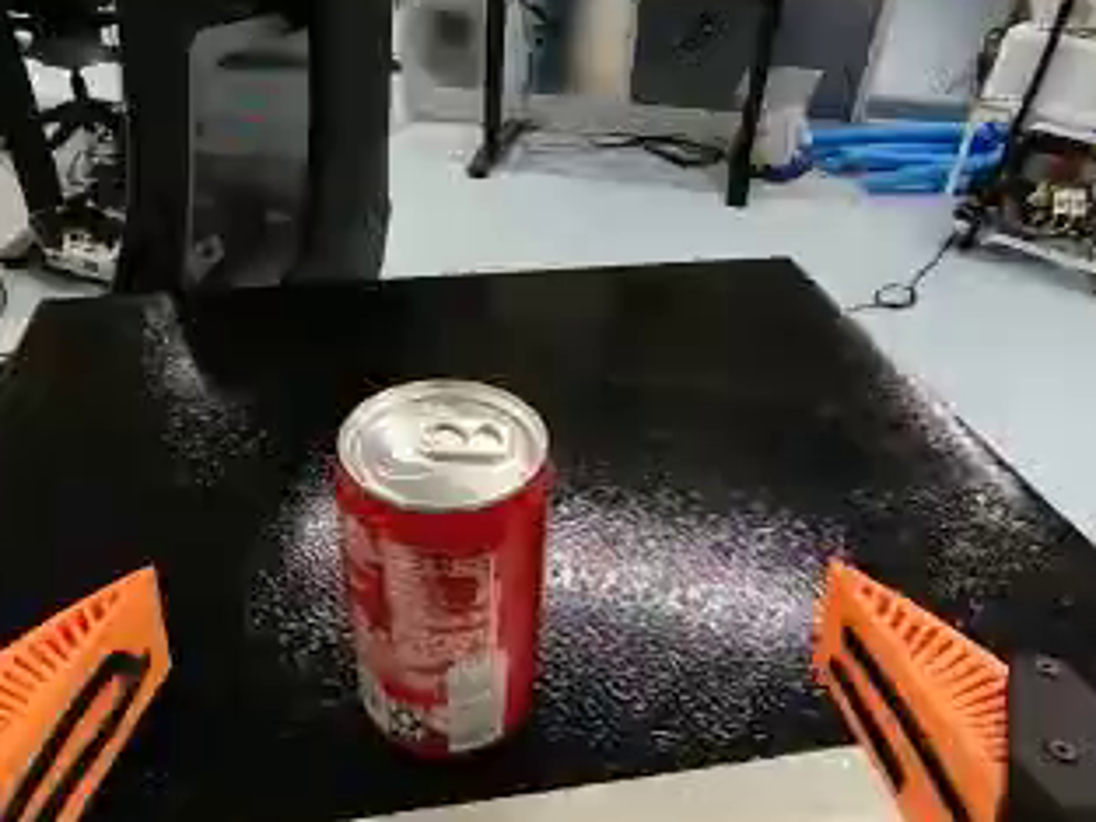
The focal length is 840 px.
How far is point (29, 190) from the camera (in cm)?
226.7
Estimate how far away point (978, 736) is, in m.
0.127
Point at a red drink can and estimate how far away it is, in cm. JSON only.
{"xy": [439, 589], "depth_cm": 22.0}
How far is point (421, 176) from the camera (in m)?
3.045
